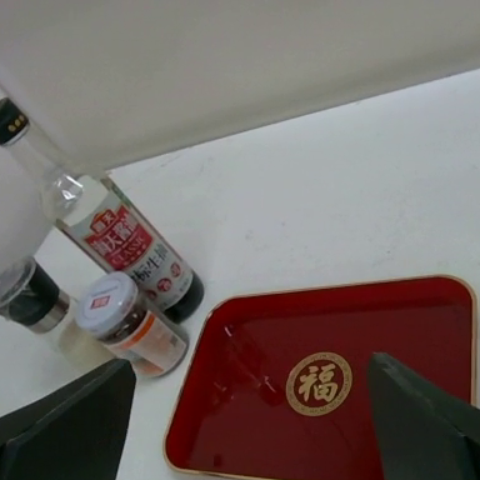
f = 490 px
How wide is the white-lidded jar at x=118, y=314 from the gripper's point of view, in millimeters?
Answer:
Roughly 54 mm.
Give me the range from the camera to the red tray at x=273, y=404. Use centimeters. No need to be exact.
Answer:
Roughly 40 cm.
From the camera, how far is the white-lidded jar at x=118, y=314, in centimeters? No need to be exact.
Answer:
Roughly 42 cm.
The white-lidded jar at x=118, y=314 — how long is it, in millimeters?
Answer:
Roughly 108 mm.
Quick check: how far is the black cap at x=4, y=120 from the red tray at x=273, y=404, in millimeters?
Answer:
Roughly 298 mm.
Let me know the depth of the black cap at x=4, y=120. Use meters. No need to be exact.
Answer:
Roughly 0.36 m.
